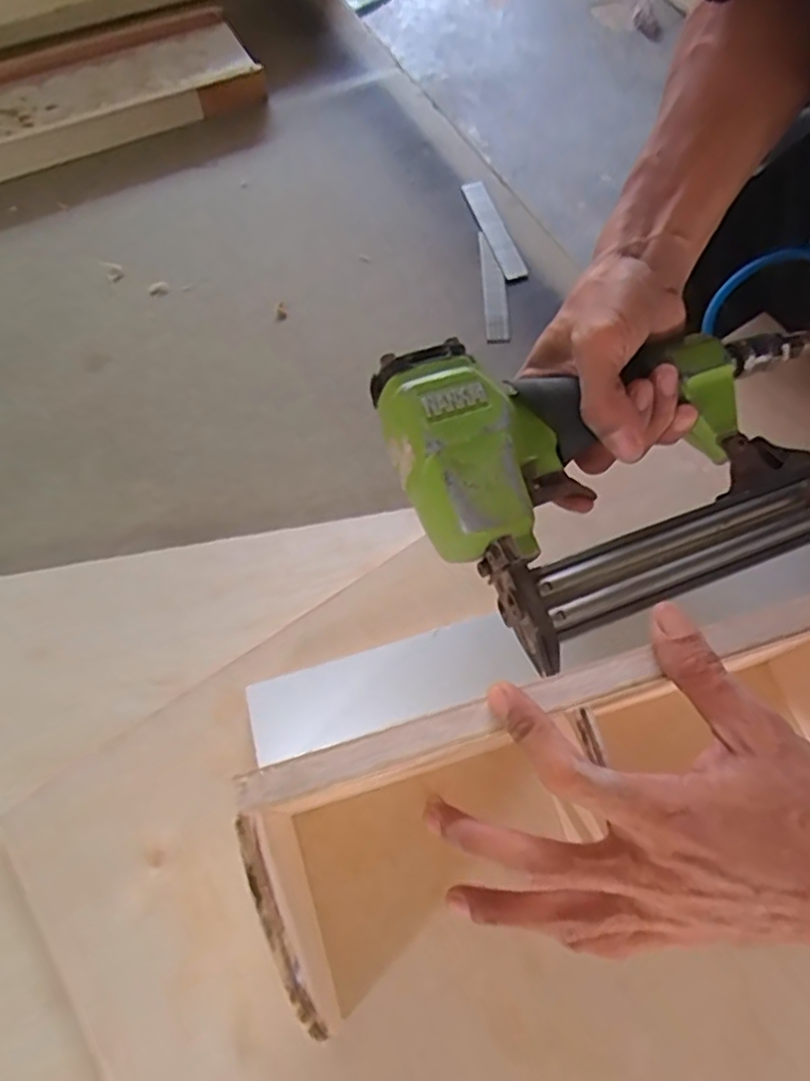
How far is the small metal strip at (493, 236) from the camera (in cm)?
55.7
